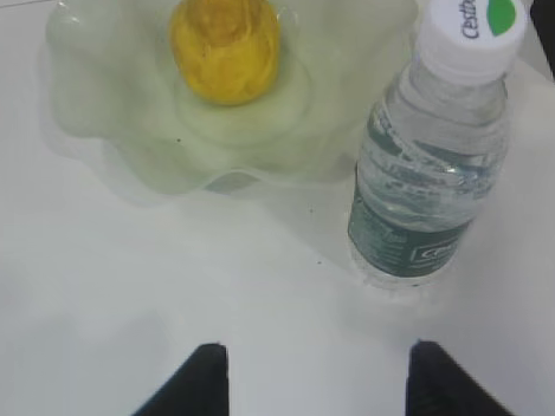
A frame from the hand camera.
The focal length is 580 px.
Is the bottle at a distance of less than 7 cm from the tips of the gripper fingers?
no
Is the yellow pear at a distance of less than 11 cm from the tips of the gripper fingers?
no
